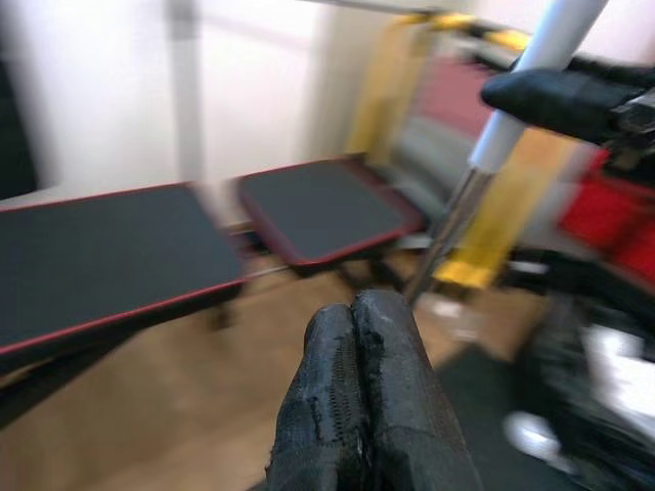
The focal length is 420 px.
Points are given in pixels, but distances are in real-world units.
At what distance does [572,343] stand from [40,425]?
4.043 feet

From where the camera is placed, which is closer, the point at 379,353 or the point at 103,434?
the point at 379,353

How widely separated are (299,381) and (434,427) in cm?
2.5

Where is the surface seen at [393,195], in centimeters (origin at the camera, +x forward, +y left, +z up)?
(91.6, -14.1, 10.6)

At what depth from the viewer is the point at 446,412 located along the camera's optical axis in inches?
2.59

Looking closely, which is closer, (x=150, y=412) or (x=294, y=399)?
(x=294, y=399)

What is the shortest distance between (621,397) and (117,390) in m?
1.020

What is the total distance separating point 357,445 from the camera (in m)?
0.060

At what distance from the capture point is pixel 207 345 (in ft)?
2.949

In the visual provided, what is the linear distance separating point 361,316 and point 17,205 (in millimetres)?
947

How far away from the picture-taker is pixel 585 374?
93.1 centimetres

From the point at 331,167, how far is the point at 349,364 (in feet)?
2.872

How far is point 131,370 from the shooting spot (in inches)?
33.41

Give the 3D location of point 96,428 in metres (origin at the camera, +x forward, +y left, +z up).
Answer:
(0.794, 0.450, -0.357)

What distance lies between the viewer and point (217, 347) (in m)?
0.901

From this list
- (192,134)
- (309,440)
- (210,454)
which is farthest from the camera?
(192,134)

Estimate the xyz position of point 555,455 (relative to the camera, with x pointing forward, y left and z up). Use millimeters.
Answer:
(893, -491, -462)

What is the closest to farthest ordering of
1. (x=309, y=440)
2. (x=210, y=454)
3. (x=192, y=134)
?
(x=309, y=440)
(x=210, y=454)
(x=192, y=134)

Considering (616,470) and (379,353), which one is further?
(616,470)

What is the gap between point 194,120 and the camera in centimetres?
90.5

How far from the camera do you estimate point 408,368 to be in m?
0.070

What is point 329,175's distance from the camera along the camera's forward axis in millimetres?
905

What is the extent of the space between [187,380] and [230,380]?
86mm
